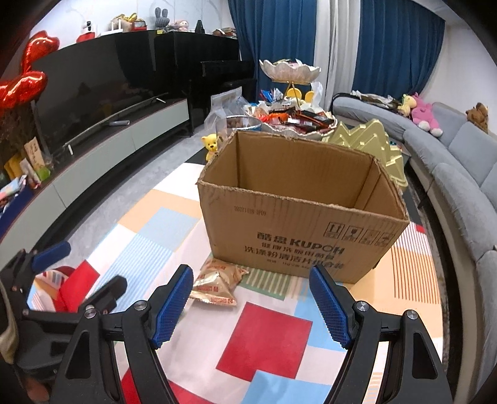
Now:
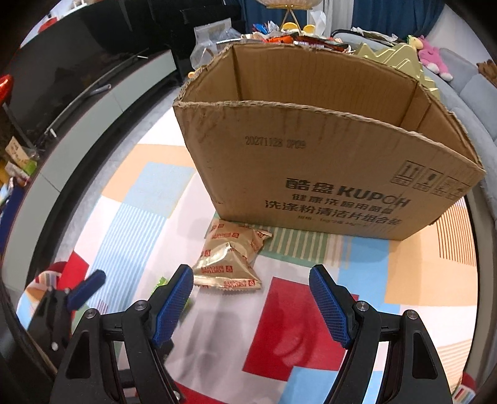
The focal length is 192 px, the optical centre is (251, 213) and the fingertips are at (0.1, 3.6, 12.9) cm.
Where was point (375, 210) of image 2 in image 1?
[320, 256]
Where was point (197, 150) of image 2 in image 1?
[206, 209]
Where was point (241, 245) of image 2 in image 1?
[226, 275]
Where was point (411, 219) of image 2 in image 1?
[353, 264]
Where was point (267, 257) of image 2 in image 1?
[244, 288]
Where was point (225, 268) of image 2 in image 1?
[213, 288]
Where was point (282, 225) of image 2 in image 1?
[257, 266]
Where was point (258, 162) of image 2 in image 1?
[240, 221]
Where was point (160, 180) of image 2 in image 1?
[171, 223]
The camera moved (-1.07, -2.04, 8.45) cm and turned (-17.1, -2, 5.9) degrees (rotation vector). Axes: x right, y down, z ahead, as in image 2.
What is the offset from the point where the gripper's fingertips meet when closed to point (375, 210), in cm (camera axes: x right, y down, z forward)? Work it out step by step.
Same point in image 1: (320, 256)
Lens distortion: too large to triangulate
Depth ≈ 13.9 cm
Right of the camera ≈ 10.6 cm
Down from the camera ≈ -0.3 cm
From the fingertips = (right, down, depth) - fingertips = (10.6, -0.3, 13.9) - (0.1, 3.6, 12.9) = (10.5, -3.9, 1.0) cm
Is that point where the fingertips would close? no
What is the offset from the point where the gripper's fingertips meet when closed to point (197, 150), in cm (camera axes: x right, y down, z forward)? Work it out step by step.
Same point in image 1: (206, 209)
Lens distortion: too large to triangulate
Depth ≈ 11.6 cm
Right of the camera ≈ -3.5 cm
Down from the camera ≈ -4.1 cm
From the fingertips = (right, down, depth) - fingertips = (-3.5, -4.1, 11.6) - (0.1, 3.6, 12.9) = (-3.6, -7.7, -1.3) cm
Is that point where the fingertips would close? no
